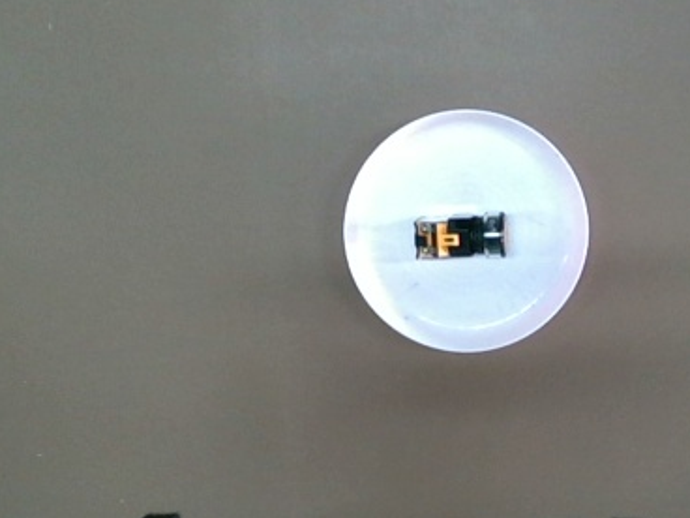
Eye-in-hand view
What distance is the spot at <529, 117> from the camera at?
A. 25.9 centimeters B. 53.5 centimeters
B.

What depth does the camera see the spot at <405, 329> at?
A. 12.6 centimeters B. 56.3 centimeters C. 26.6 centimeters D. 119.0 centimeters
B.

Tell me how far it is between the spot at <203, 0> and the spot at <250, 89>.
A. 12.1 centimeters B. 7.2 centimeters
B.

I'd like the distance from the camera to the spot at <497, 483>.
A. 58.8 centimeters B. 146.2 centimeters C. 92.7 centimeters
A.

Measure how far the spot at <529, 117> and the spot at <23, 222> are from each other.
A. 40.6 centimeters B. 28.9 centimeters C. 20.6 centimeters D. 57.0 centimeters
A.

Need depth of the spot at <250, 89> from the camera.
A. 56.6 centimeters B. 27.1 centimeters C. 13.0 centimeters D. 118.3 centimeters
A.

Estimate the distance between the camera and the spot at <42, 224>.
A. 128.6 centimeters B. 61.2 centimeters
B.

